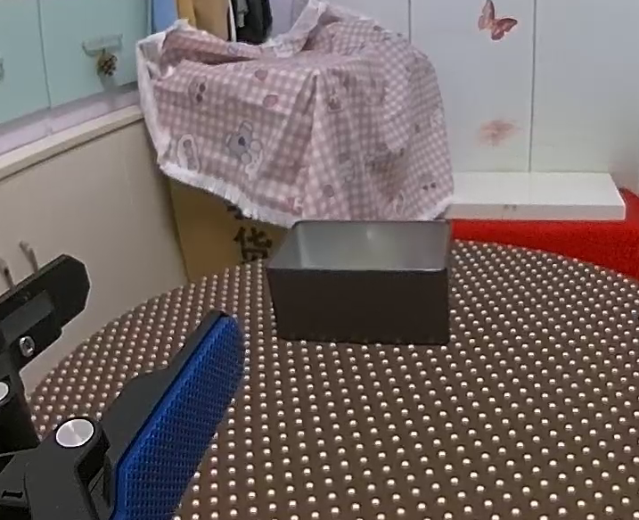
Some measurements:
### Tell me the distance between the point at x=564, y=311 and the point at x=94, y=304. Answer in cm. Number only.
98.0

### please estimate depth for the point at x=433, y=160
Answer in cm. Number only.
156.3

### camera distance: the point at x=315, y=449 less than the point at x=564, y=311?
Yes.

### Estimate the camera's range to the point at x=389, y=190. Answer in cm. Number only.
138.9

